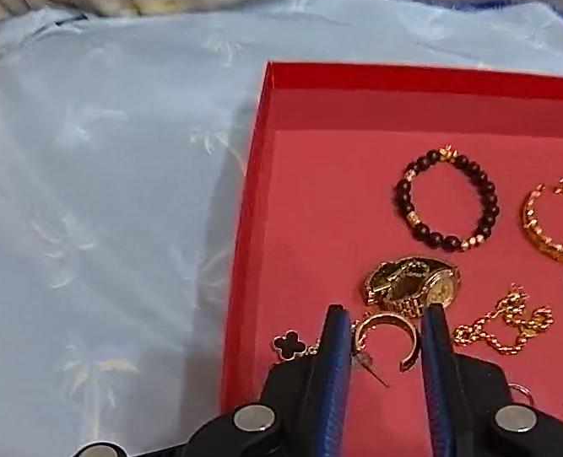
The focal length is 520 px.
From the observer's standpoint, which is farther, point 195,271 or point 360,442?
point 195,271

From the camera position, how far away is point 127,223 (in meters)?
0.263

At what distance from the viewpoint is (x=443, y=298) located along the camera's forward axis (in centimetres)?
22.1

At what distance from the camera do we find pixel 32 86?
1.061 ft

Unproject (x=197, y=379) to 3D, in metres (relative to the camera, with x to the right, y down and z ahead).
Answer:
(-0.037, 0.064, 0.212)

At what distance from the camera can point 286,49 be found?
0.344 metres

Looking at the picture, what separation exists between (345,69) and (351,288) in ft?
0.398

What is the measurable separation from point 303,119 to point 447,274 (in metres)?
0.133

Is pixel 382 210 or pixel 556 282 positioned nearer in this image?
pixel 556 282

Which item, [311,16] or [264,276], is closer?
[264,276]

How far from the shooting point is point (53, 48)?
36.2 centimetres

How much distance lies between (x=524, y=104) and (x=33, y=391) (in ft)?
1.001

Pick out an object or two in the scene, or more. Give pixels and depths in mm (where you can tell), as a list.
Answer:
- gold hoop earring [392, 329]
- black clover charm [289, 342]
- dark bead bracelet [403, 195]
- red tray [450, 74]: 271 mm
- gold watch [409, 282]: 224 mm

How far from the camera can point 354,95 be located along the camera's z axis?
11.28 inches

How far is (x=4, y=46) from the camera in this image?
380 mm

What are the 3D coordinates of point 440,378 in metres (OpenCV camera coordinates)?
(0.028, 0.028, 0.088)

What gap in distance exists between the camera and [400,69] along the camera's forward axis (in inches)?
10.70

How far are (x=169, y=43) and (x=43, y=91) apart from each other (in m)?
0.099
